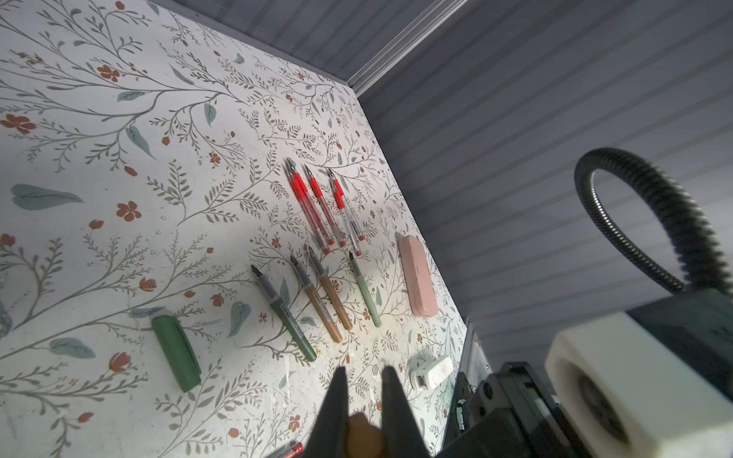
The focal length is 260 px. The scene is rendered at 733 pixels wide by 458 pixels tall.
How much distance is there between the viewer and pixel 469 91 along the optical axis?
2.208ft

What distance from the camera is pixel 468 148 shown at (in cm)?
70.1

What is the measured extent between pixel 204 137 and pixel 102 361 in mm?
222

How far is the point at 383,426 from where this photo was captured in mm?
73

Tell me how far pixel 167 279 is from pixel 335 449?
226 mm

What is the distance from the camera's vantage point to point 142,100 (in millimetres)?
259

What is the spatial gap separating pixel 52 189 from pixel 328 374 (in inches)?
11.51

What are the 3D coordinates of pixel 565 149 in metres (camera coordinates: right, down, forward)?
(0.454, -0.170, 0.614)

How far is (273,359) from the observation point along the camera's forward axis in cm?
26.9

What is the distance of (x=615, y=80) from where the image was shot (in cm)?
55.3

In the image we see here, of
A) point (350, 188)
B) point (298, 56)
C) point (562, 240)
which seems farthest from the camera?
point (562, 240)

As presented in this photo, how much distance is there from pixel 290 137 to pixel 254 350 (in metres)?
0.31

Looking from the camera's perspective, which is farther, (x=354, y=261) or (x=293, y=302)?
(x=354, y=261)

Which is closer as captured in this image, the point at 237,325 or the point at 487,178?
the point at 237,325

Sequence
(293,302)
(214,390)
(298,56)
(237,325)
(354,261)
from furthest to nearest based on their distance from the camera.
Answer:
(298,56) → (354,261) → (293,302) → (237,325) → (214,390)

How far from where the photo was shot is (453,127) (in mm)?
706

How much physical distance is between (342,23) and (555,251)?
0.70 m

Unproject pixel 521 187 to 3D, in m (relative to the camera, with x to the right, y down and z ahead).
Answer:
(0.386, -0.098, 0.667)

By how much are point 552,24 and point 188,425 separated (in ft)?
2.81

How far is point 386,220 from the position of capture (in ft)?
1.97

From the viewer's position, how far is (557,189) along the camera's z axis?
635 mm

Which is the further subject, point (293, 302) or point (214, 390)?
point (293, 302)

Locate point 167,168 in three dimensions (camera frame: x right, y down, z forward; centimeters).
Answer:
(-19.4, -5.5, 25.5)
